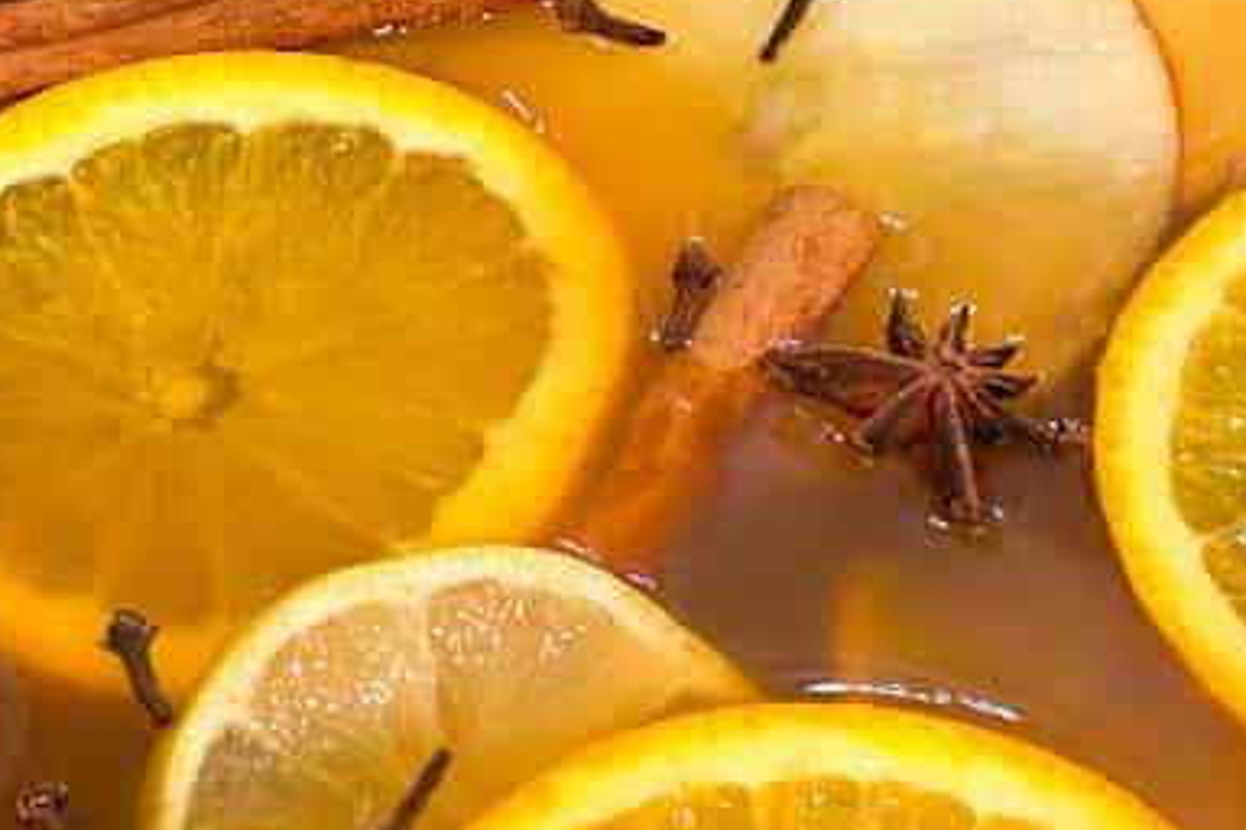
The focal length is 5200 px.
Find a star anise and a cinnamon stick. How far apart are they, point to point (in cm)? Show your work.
Star anise: at (929, 400), depth ≈ 47.0 cm
Cinnamon stick: at (241, 4), depth ≈ 51.3 cm
Gap across the image ≈ 7.3 cm
Depth gap = 51.3 − 47.0 = 4.3 cm
Distance = √(gap across the image² + depth gap²) = √(7.3² + 4.3²) = 8.5 cm
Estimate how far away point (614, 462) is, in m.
0.474
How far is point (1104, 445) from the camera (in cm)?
46.7
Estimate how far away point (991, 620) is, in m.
0.462
